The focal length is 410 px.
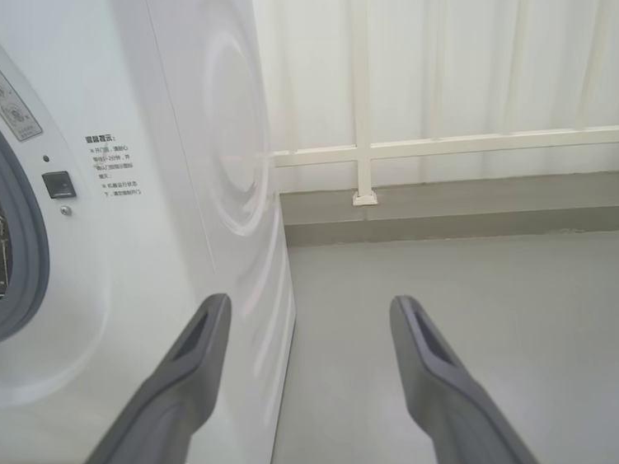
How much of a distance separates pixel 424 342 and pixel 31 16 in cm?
31.4

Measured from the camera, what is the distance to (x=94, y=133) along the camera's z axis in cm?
29.2

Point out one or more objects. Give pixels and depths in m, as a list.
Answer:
- low grey ledge (512, 208): 1.130 m
- white panelled wall (512, 44): 1.112 m

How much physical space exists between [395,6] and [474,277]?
2.376ft

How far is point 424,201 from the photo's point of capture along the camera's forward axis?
1245mm

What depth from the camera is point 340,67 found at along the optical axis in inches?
46.25

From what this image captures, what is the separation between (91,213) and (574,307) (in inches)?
35.46

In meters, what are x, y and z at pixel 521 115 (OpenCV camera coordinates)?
(0.588, -0.321, 1.175)

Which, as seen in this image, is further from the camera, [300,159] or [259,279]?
[300,159]

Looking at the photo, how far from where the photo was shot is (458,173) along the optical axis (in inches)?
53.41

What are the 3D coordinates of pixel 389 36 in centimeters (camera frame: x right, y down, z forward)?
(21.0, -51.7, 113.8)

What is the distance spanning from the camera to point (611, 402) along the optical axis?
614mm

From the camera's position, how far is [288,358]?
0.773 meters

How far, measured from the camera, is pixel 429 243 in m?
1.145

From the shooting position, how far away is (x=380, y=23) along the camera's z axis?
1.129 meters

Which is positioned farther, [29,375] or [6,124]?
[29,375]

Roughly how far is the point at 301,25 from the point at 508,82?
1.896 feet

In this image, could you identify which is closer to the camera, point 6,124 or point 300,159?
point 6,124
